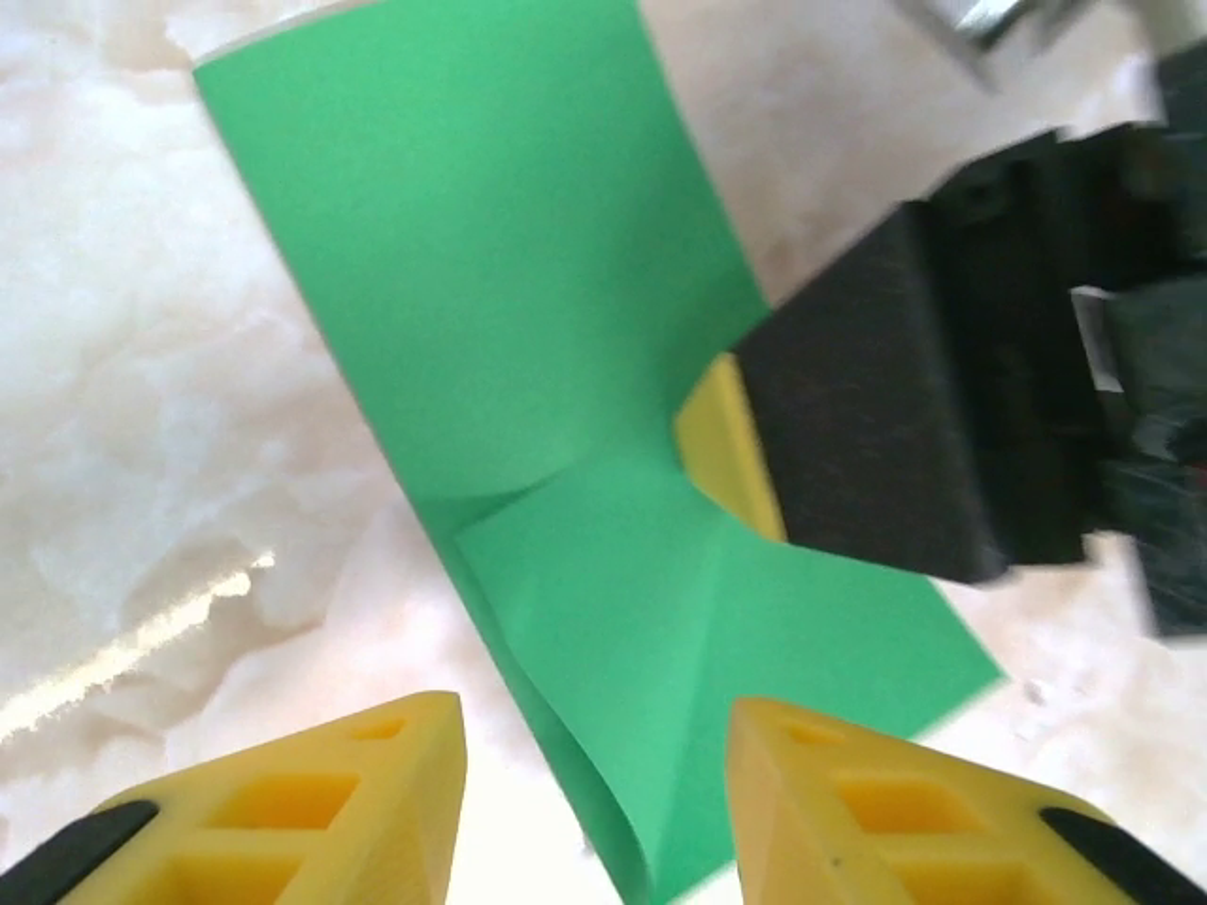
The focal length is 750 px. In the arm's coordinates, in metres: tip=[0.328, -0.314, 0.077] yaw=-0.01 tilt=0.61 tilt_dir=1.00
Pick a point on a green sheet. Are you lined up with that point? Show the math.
Green sheet: pixel (476, 178)
Where the gripper would land, going straight down: (488, 637)
Gap right in the image ≈ -0.005 m
Gap up in the image ≈ 0.096 m
Image right, in the arm's axes = (cos(yaw), sin(yaw)) = (cos(-0.01), sin(-0.01)) = (1.000, -0.010)
Image up, in the arm's axes = (-sin(yaw), cos(yaw)) = (0.010, 1.000)
Move = gap right * image right + gap up * image up = -0.005 * (1.000, -0.010) + 0.096 * (0.010, 1.000) = (-0.004, 0.096) m
New position = tip + move = (0.328, -0.314) + (-0.004, 0.096) = (0.324, -0.218) m
Distance to move = sqrt((-0.004)^2 + 0.096^2) = 0.096 m
Lined up (within 0.02 m)? 0.096 >= 0.02, so no
